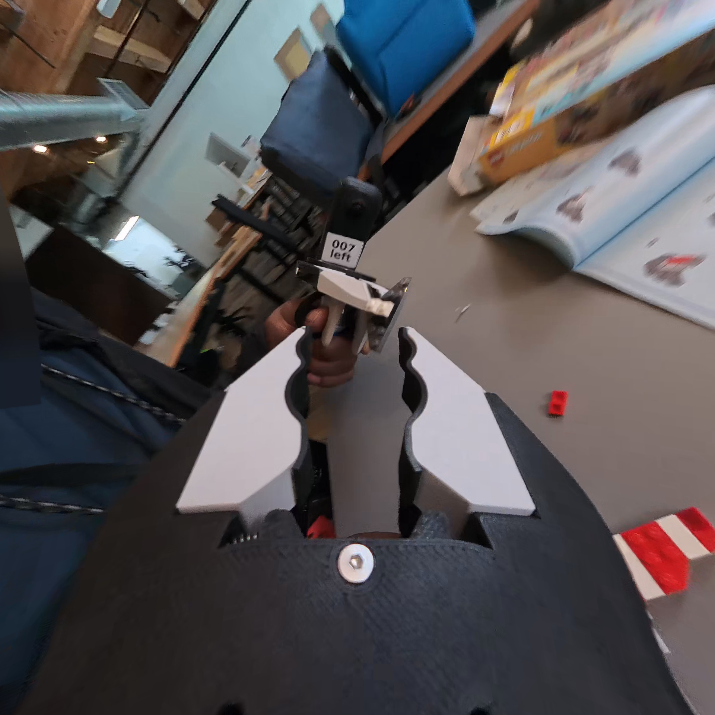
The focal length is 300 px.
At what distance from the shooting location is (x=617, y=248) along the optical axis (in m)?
0.23

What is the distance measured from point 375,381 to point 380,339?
0.17 m

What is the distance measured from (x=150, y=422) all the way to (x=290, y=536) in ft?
0.97

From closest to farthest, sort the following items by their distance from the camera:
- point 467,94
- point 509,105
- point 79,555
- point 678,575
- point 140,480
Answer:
1. point 140,480
2. point 678,575
3. point 79,555
4. point 509,105
5. point 467,94

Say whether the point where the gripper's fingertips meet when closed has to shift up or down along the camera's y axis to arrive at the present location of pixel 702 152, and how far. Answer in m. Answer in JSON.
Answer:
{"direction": "up", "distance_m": 0.127}

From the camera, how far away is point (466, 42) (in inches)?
32.70

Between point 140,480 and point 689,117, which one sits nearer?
point 140,480

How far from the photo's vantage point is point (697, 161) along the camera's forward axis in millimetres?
209

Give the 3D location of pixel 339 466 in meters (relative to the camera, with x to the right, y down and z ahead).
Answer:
(-0.018, 0.109, 0.299)

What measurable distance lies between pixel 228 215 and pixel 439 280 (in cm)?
123.5

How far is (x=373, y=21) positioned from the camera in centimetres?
79.0

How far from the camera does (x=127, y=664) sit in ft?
0.13

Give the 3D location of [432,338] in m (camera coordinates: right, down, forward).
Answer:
(0.078, -0.020, 0.312)

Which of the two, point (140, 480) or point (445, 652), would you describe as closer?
point (445, 652)

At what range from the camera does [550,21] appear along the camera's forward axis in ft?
8.05

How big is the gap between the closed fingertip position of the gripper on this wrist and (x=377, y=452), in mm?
163

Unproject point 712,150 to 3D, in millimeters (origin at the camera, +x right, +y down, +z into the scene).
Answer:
(244, -142, 206)

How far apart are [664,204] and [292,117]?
920 mm

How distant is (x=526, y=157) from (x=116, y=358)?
0.49 meters

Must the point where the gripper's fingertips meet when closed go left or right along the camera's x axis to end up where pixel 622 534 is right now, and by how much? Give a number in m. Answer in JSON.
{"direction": "right", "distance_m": 0.130}

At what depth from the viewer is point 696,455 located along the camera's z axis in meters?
0.15

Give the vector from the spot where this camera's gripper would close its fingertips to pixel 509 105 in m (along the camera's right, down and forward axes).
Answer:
(0.188, -0.296, 0.216)

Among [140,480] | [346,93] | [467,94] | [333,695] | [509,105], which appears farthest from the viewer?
[346,93]

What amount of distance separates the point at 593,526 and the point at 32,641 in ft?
0.97

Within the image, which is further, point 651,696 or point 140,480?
point 140,480

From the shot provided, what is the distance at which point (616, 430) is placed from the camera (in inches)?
6.83

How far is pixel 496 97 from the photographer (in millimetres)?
381
